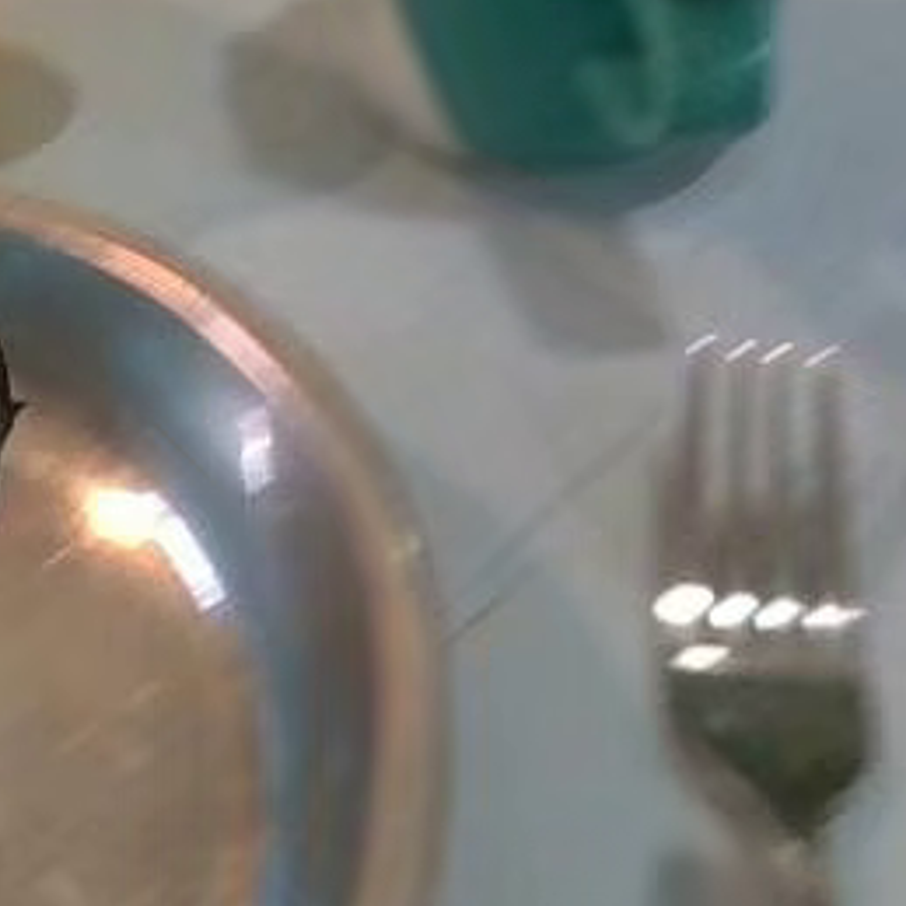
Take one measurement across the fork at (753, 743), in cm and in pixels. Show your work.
Actual span ≈ 2.0 cm
Endpoints: (680, 746), (866, 739)
Span in the image = √((866 − 680)² + (746 − 739)²) = 186 px
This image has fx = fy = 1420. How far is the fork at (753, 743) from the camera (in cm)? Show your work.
Distance from the camera = focal length × actual span ÷ span in the image = 1420 × 2.0 ÷ 186 = 15.3 cm
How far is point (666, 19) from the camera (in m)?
0.182
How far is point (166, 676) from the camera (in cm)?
16.2
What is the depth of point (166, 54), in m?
0.277
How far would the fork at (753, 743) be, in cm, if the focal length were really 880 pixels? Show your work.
Distance from the camera = focal length × actual span ÷ span in the image = 880 × 2.0 ÷ 186 = 9.5 cm
